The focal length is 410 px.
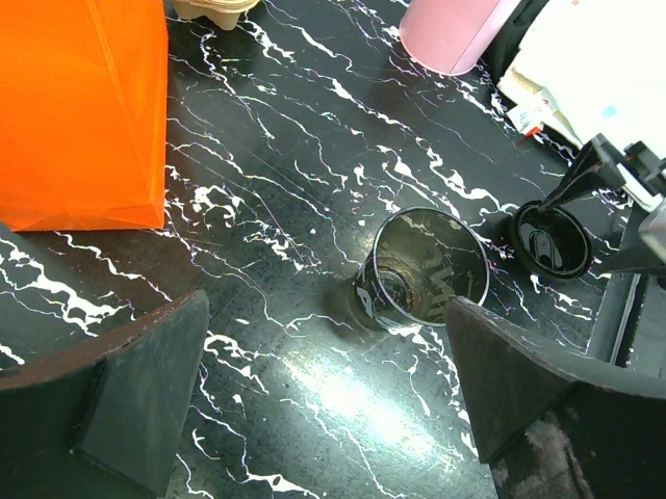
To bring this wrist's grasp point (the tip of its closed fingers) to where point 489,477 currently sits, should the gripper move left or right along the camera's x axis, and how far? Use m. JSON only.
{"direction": "right", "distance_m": 0.044}

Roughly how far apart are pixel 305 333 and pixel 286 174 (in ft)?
0.495

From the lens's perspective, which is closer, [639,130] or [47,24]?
[47,24]

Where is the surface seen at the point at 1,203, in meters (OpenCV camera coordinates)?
(-0.223, -0.034, 0.268)

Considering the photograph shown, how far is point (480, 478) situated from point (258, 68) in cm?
43.8

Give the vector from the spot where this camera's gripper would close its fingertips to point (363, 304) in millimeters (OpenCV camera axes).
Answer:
(26, 22, 180)

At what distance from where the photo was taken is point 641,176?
1.064 ft

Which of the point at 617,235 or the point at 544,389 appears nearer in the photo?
the point at 544,389

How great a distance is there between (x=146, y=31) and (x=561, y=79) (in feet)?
1.473

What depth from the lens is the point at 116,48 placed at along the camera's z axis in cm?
17.8

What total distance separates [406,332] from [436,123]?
240 mm

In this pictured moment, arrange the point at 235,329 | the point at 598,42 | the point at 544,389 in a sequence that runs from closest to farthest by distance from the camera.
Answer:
the point at 544,389 → the point at 235,329 → the point at 598,42

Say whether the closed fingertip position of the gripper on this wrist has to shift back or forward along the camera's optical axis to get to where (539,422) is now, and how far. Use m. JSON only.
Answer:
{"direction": "back", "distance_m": 0.065}

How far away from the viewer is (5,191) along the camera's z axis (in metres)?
0.255

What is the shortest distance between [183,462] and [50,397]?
26.3 cm

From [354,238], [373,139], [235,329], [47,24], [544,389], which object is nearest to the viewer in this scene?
[544,389]

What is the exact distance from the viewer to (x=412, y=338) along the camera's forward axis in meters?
0.361

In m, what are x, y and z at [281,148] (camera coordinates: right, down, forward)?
(-0.052, -0.102, 0.394)

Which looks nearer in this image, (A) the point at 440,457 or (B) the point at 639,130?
(A) the point at 440,457

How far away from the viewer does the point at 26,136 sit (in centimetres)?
20.9

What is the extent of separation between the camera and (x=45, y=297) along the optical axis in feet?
0.986

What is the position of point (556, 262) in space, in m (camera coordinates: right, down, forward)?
(0.232, 0.010, 0.421)

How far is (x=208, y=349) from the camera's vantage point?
316 millimetres

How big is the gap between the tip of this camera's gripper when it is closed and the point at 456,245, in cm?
18.4

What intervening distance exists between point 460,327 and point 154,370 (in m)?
0.093

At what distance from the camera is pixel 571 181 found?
36.4cm

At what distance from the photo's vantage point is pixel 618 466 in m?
0.063
